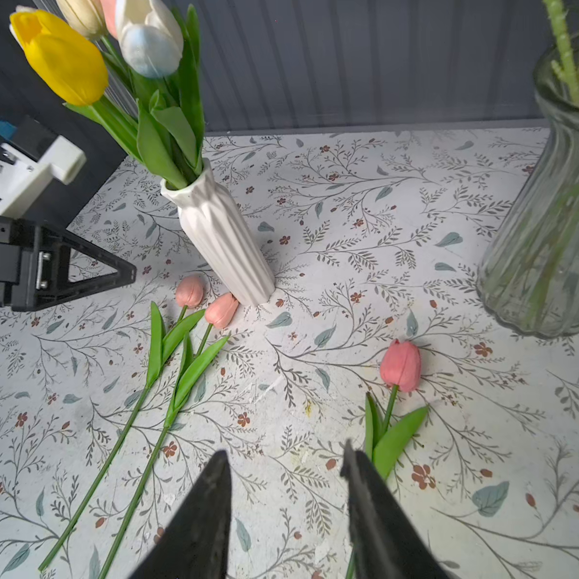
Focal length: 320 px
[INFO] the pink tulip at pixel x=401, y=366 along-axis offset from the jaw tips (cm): 17.3
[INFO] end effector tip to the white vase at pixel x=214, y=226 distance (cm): 26.0
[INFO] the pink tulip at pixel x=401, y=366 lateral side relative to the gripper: right
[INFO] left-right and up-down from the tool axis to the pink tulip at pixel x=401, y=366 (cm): right by 9.8, down by 10.9
